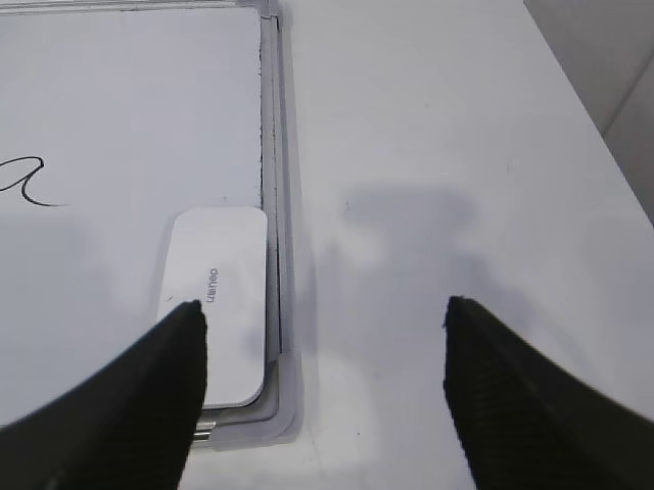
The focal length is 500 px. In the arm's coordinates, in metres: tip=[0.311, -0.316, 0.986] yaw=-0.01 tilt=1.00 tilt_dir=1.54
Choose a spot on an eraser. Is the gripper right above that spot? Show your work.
Eraser: at (217, 300)
Going straight down, the gripper lands at: (310, 457)
Offset right in the image ≈ -0.054 m
Offset up in the image ≈ 0.077 m
Image right, in the arm's axes = (cos(yaw), sin(yaw)) = (cos(-0.01), sin(-0.01)) = (1.000, -0.010)
Image up, in the arm's axes = (-sin(yaw), cos(yaw)) = (0.010, 1.000)
Move = offset right × image right + offset up × image up = -0.054 × (1.000, -0.010) + 0.077 × (0.010, 1.000) = (-0.053, 0.078) m
Goal = tip + move = (0.311, -0.316) + (-0.053, 0.078) = (0.258, -0.238) m
Distance to move = √((-0.053)² + 0.078²) = 0.094 m
Lined up (within 0.02 m)? 0.094 ≥ 0.02, so no
